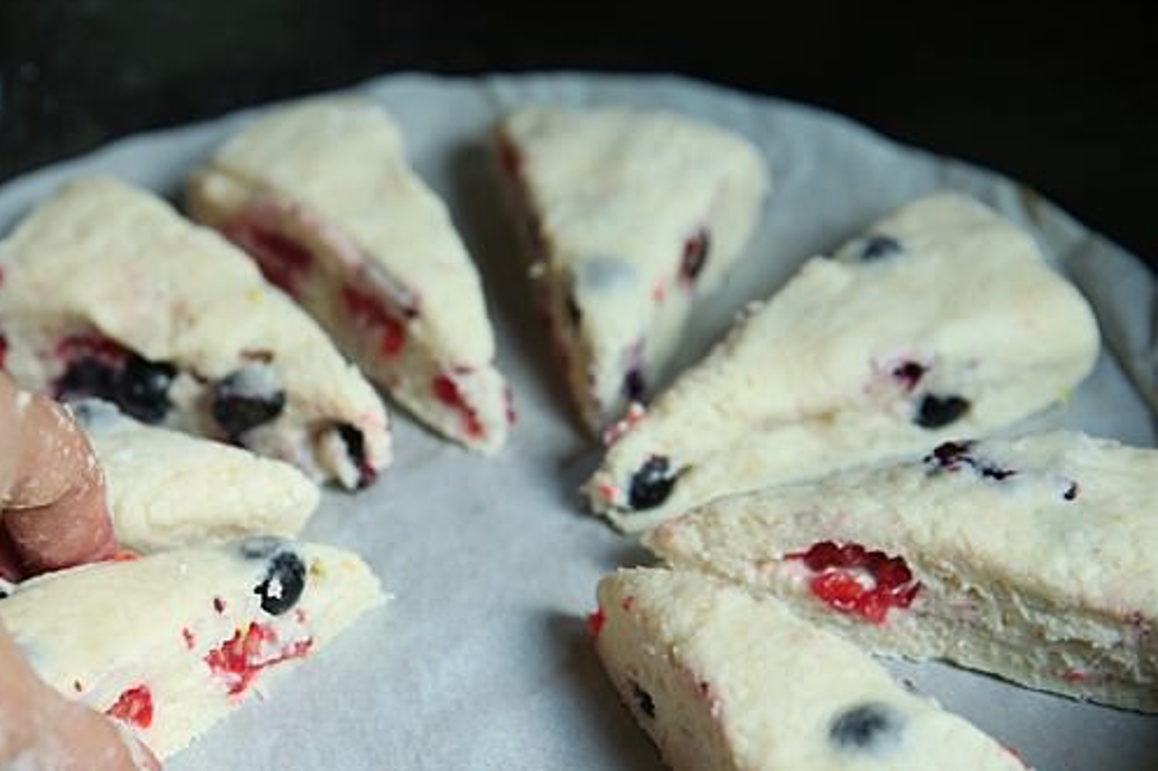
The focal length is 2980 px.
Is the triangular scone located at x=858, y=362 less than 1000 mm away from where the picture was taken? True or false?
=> True.
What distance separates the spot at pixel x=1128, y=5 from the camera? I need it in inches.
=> 25.1 in.
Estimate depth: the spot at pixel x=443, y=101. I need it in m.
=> 0.724 m.
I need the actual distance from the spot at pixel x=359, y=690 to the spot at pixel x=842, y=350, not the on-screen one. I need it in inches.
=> 5.1 in.
